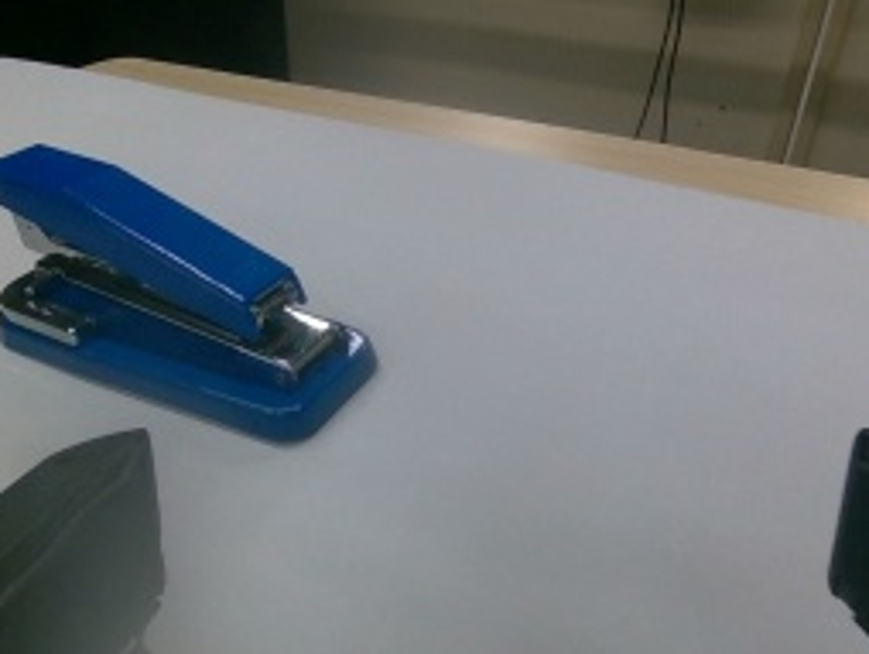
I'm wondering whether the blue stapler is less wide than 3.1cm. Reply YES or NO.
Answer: NO
